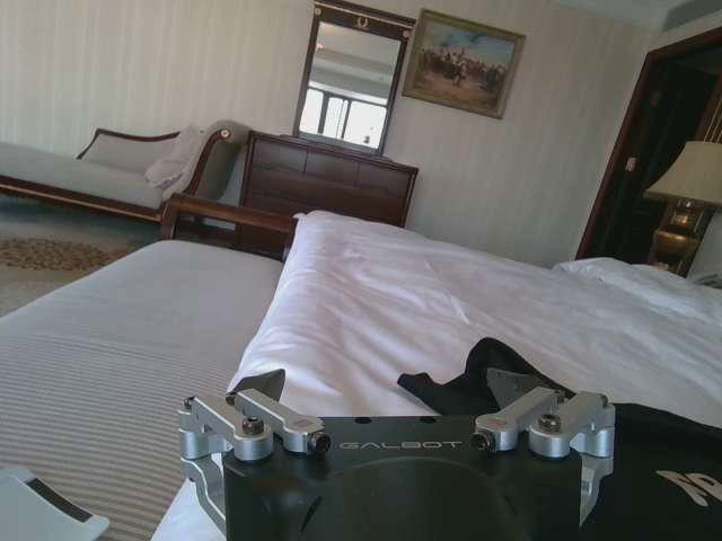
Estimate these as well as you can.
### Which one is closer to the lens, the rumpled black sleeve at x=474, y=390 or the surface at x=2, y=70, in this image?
The rumpled black sleeve at x=474, y=390.

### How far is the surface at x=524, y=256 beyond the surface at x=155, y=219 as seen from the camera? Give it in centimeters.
93 centimetres.

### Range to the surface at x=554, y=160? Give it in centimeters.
356 centimetres.

